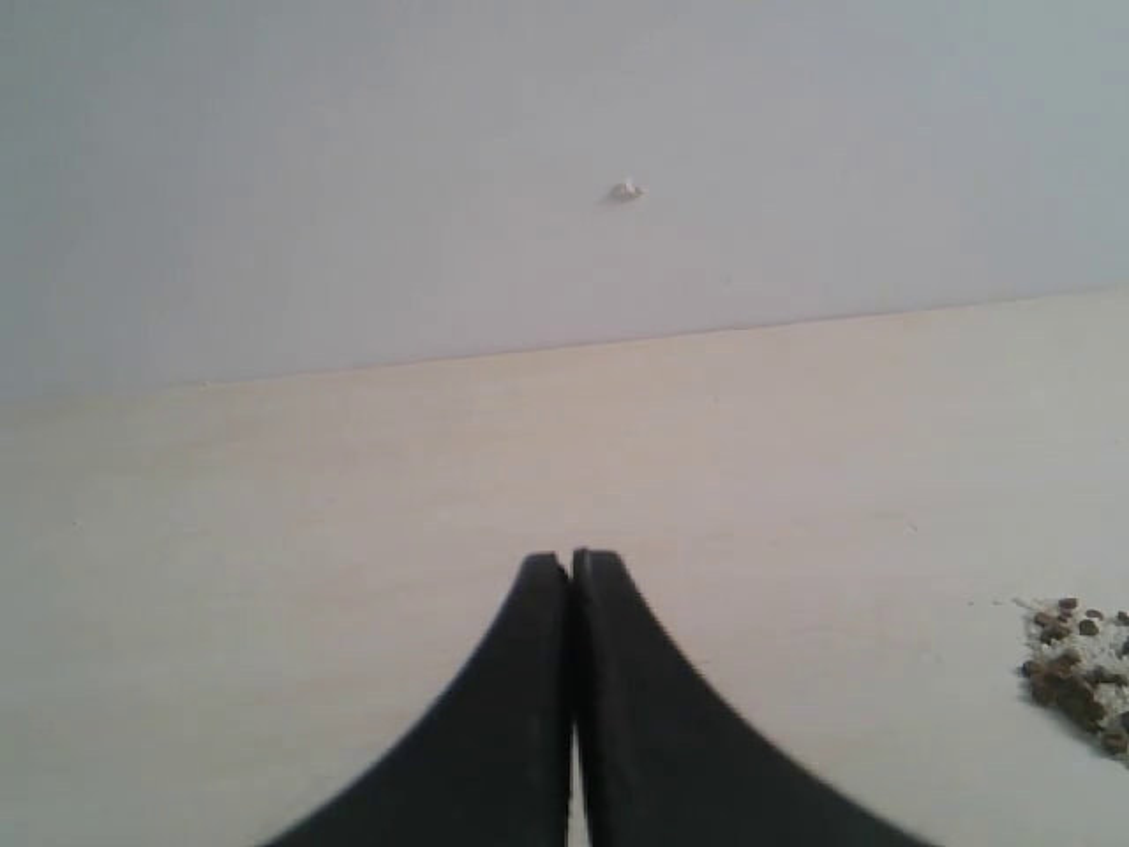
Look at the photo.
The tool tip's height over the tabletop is 0.212 m.
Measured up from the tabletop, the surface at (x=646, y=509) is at 0.000 m.
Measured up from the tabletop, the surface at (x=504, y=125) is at 0.185 m.
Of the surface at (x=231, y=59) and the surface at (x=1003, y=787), the surface at (x=1003, y=787) is lower.
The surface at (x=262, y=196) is 0.149 m above the tabletop.
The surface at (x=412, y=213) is 0.126 m above the tabletop.
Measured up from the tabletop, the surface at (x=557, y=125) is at 0.182 m.
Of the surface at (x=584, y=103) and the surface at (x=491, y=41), the surface at (x=584, y=103) is lower.
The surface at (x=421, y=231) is 0.112 m above the tabletop.
